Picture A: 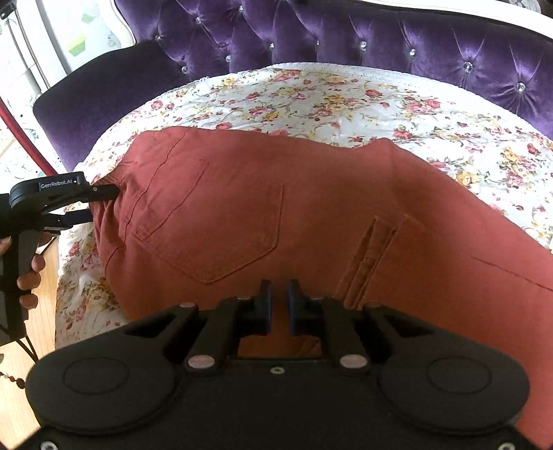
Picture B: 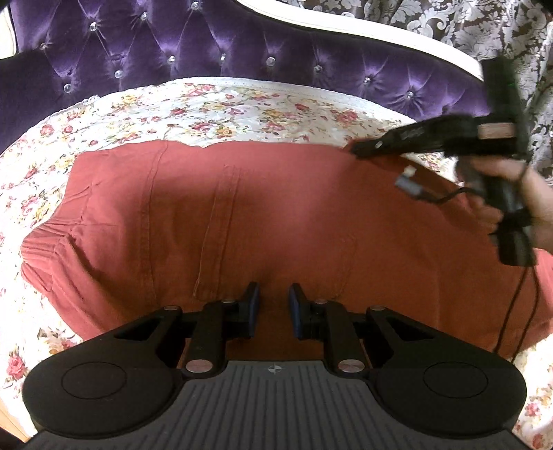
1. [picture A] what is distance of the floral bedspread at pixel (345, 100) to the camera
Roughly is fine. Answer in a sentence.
In camera coordinates, the floral bedspread at pixel (345, 100) has a depth of 306 millimetres.
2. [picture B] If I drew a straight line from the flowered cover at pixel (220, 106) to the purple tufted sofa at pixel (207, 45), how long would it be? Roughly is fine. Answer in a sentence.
The direct distance between the flowered cover at pixel (220, 106) and the purple tufted sofa at pixel (207, 45) works out to 178 millimetres.
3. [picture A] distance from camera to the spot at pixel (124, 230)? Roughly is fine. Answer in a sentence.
The spot at pixel (124, 230) sits 212 millimetres from the camera.
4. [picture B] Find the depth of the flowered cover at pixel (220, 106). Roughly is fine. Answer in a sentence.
Measured from the camera, the flowered cover at pixel (220, 106) is 334 millimetres away.
